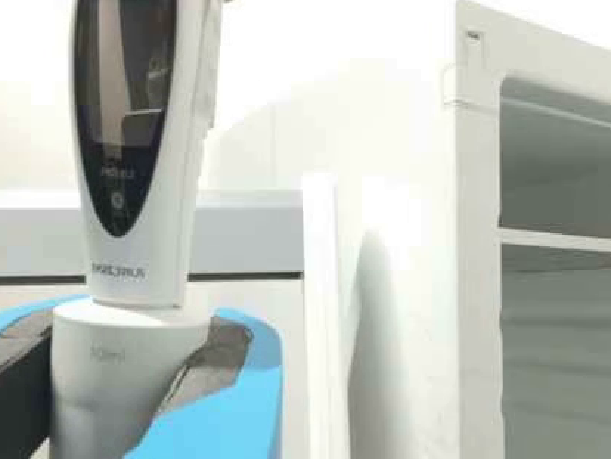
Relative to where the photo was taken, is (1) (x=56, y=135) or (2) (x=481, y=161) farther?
(1) (x=56, y=135)

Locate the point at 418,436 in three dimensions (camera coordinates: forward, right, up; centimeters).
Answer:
(34.3, 6.2, -11.3)

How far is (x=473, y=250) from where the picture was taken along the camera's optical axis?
335 millimetres

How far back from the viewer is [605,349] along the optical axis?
563 millimetres

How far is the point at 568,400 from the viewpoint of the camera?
594 millimetres

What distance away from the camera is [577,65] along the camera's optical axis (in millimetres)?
386

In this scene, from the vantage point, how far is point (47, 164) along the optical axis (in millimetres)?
1126

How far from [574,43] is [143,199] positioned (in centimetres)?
34.9

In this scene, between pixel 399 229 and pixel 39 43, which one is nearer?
pixel 399 229

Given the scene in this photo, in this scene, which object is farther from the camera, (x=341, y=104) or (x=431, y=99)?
(x=341, y=104)

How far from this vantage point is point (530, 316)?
2.093 feet

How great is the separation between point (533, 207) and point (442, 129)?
337 millimetres

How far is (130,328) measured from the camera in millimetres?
109

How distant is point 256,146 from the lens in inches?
21.65

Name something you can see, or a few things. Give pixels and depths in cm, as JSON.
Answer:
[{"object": "pipette", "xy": [137, 211], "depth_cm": 11.1}]

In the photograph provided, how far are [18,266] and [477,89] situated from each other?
0.857 ft

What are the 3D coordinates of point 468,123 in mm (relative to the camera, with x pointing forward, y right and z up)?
(339, 86, 56)

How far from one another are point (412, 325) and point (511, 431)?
1.208ft
